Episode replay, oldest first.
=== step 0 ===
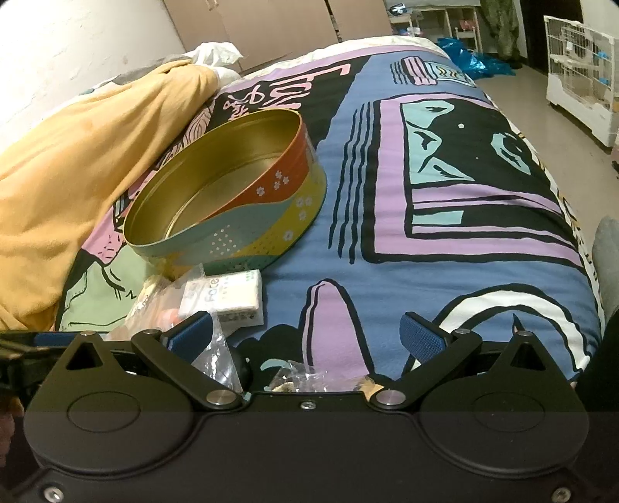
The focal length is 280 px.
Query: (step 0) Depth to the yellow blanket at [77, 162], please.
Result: ~483 millimetres
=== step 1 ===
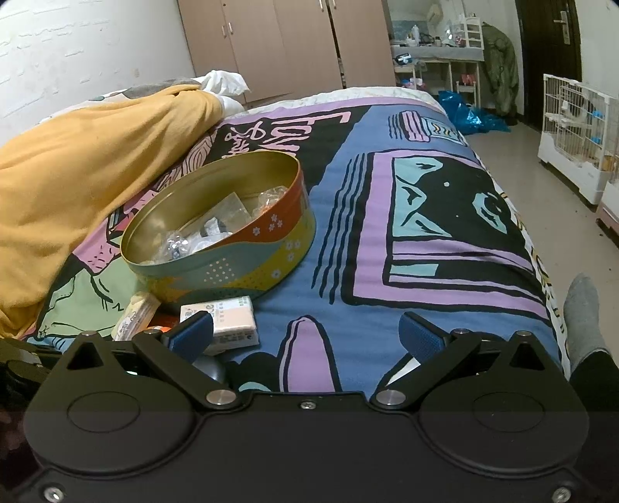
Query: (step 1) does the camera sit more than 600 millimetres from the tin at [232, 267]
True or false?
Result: false
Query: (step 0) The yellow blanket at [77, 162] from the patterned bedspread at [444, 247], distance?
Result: ~714 millimetres
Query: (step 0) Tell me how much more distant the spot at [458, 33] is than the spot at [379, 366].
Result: ~1560 millimetres
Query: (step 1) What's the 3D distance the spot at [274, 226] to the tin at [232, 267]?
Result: ~61 millimetres
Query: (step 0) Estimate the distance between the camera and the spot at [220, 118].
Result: ~705 millimetres
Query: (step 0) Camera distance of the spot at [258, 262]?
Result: ~289 millimetres
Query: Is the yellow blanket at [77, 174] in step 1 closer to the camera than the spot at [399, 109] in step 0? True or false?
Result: false
